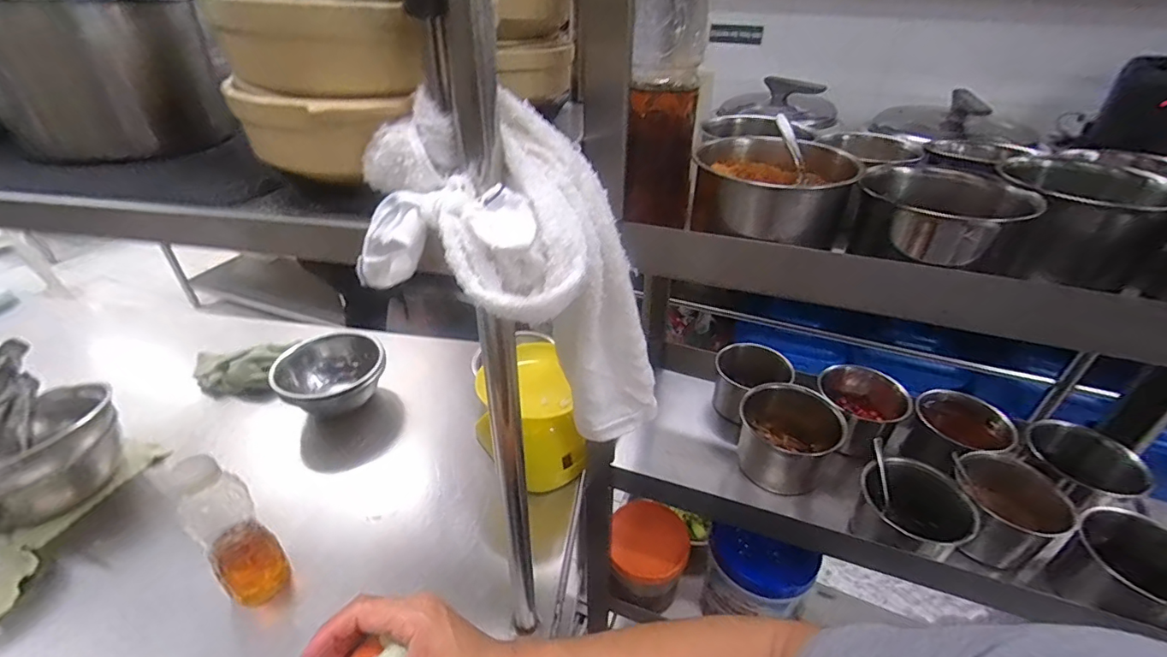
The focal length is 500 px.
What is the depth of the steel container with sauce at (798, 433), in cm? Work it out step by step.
Edges: (791, 383), (791, 496)
Physical size: about 16.2 cm
Size in the image = 496 - 383 = 113 px
Distance = focal length * physical size / size in the image = 500 * 16.2 / 113 = 71.7 cm
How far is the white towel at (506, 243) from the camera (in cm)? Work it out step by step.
Edges: (363, 167), (653, 369)
Physical size: about 22.4 cm
Size in the image = sqrt((653 - 363)^2 + (369 - 167)^2) = 353 px
Distance = focal length * physical size / size in the image = 500 * 22.4 / 353 = 31.7 cm
